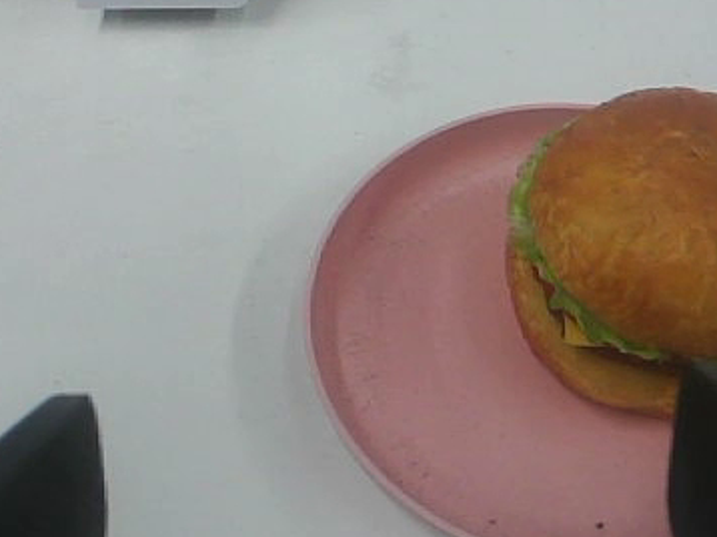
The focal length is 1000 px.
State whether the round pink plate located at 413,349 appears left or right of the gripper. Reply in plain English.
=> With the gripper as reference, the round pink plate located at 413,349 sits to the right.
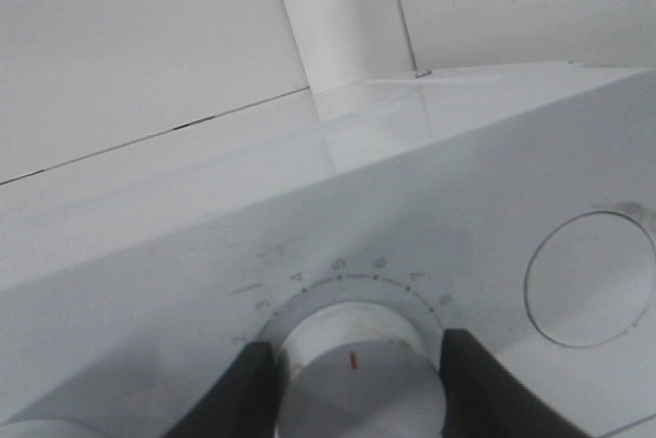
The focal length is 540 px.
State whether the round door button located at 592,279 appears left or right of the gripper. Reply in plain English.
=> With the gripper as reference, the round door button located at 592,279 sits to the right.
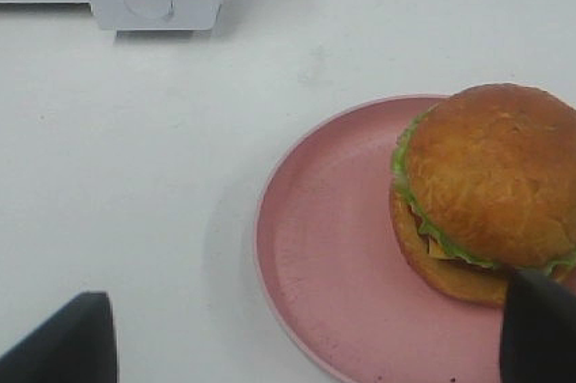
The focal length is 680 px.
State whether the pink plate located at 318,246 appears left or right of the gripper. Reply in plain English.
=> With the gripper as reference, the pink plate located at 318,246 sits to the right.
